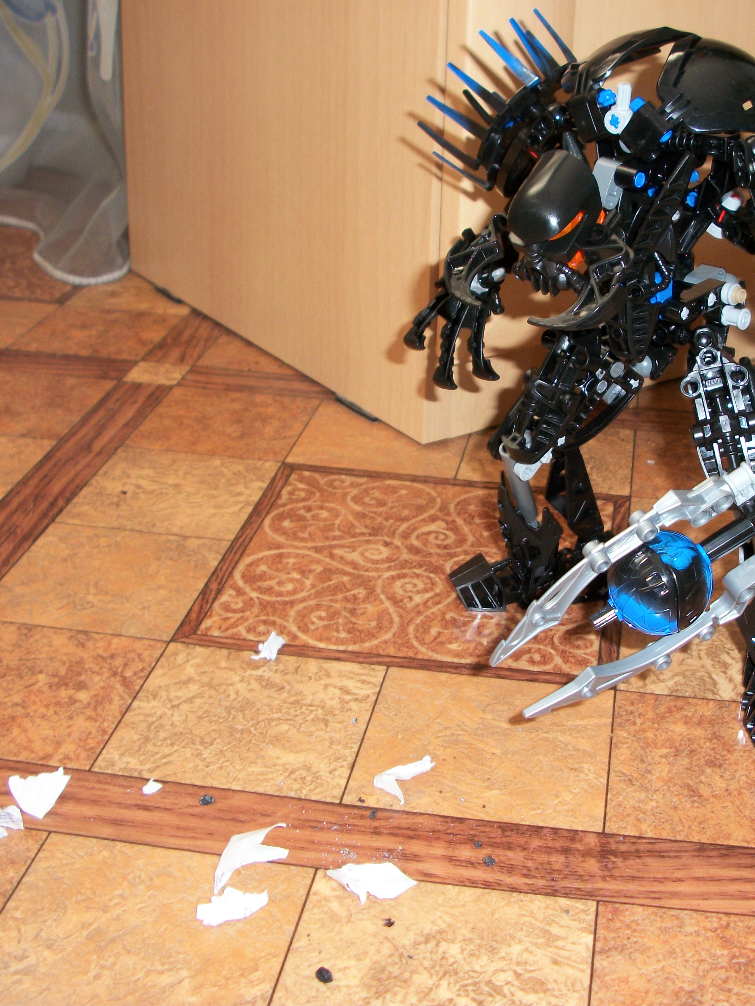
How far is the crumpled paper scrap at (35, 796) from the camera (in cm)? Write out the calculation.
Edges: (7, 780), (69, 780)
Actual span ≈ 1.9 cm
Span in pixels = 69 - 7 = 62 px
Focal length ≈ 1360 px
Distance = focal length * actual span / span in pixels = 1360 * 1.9 / 62 = 41.7 cm
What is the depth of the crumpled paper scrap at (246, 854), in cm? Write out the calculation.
Edges: (213, 890), (288, 850)
Actual span ≈ 2.5 cm
Span in pixels = sqrt((288 - 213)^2 + (890 - 850)^2) = 85 px
Distance = focal length * actual span / span in pixels = 1360 * 2.5 / 85 = 40.0 cm
